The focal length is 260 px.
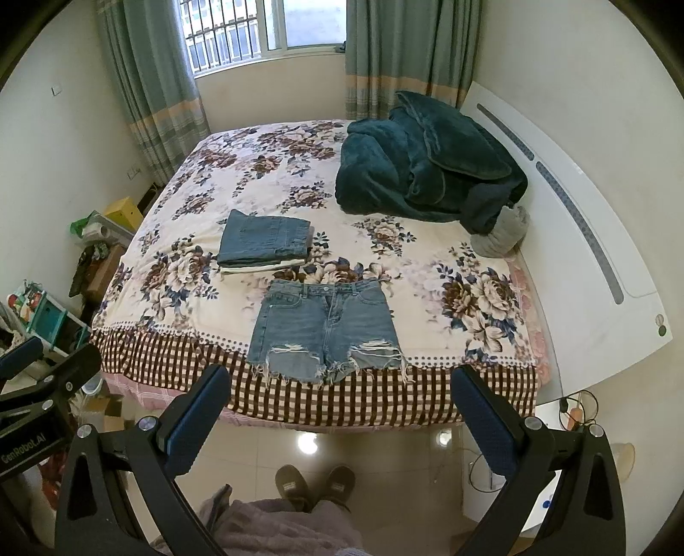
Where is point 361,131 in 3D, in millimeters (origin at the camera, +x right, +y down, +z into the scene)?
(102, -820, 1171)

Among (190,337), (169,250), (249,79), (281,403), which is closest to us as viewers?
(281,403)

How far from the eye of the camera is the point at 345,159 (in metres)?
1.07

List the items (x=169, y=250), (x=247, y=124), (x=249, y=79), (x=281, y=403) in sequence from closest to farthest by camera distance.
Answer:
(x=281, y=403)
(x=169, y=250)
(x=249, y=79)
(x=247, y=124)

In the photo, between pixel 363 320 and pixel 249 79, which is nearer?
pixel 363 320

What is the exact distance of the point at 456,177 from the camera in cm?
96.3

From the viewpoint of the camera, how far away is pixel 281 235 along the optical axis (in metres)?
0.89

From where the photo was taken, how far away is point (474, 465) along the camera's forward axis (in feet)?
2.77

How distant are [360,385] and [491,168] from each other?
3.374ft

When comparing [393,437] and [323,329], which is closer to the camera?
[323,329]

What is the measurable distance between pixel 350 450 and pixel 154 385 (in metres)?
0.86

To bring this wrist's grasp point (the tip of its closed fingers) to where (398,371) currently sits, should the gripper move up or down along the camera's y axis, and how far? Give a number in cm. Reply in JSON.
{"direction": "down", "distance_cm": 20.4}

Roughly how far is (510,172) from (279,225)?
1033 mm

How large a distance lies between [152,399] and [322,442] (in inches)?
29.64

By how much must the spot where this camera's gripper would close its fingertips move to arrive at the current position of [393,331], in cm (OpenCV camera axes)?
(16.2, 9.1, 67.8)

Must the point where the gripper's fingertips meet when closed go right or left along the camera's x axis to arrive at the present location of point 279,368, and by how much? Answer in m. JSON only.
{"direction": "left", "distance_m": 0.185}

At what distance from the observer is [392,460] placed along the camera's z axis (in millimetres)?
997

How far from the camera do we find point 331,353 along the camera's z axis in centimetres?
77.2

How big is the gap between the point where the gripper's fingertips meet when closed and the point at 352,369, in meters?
0.65

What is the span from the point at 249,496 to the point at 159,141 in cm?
275.0

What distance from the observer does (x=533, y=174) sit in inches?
34.99

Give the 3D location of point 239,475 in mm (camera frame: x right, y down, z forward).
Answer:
(-481, 866, 945)

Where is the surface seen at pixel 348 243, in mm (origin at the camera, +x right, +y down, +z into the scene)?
(28, -186, 1014)

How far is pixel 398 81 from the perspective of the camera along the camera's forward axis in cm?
141.3

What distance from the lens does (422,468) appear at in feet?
3.15

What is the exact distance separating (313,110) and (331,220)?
51.12 inches

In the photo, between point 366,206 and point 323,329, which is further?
point 366,206
